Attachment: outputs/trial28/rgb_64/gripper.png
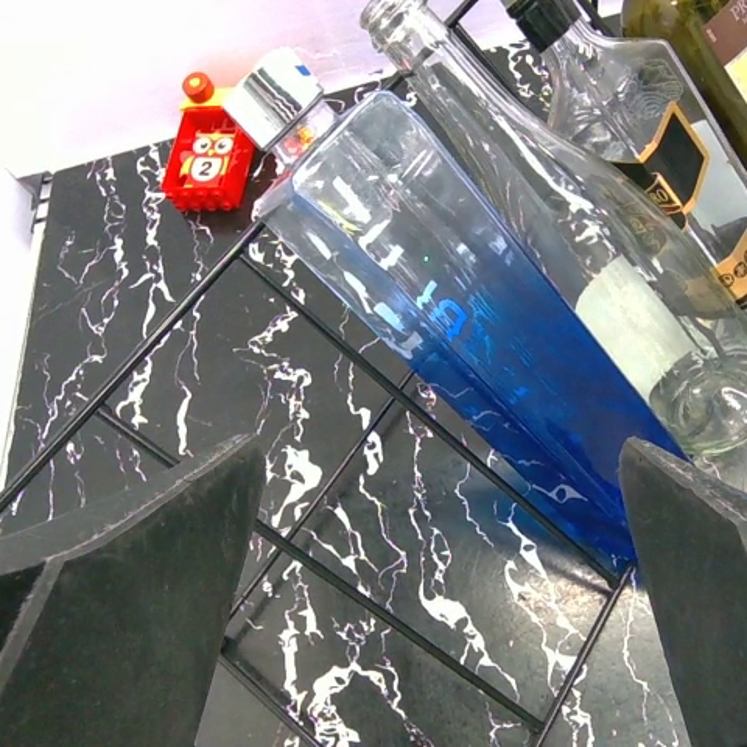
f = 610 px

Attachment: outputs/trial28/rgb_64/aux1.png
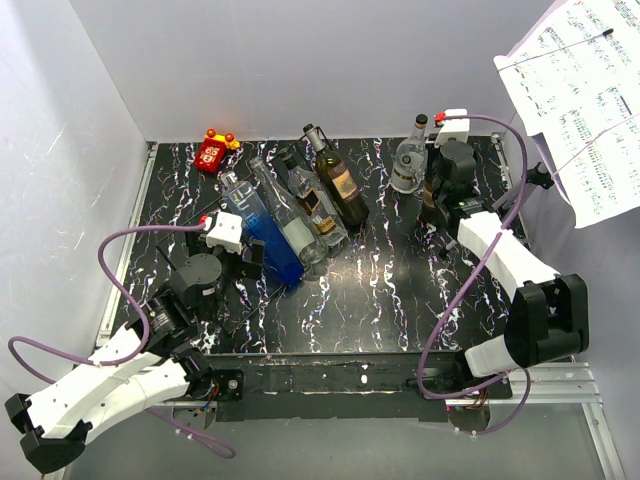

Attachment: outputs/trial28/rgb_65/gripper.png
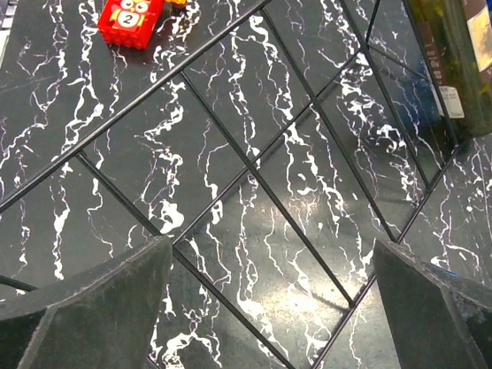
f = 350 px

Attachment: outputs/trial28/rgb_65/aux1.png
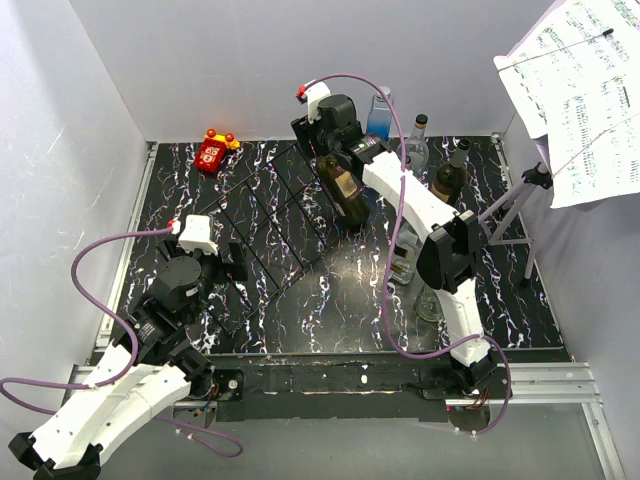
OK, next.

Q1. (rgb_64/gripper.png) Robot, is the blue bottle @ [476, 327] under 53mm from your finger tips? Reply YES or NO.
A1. NO

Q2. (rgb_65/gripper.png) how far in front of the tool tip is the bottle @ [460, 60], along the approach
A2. 283mm

